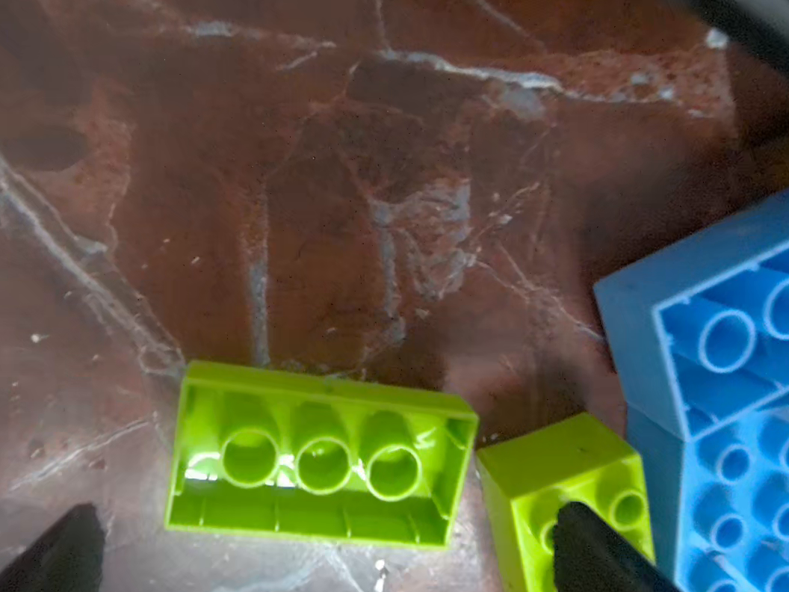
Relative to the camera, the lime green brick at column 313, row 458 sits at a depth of 4 in.
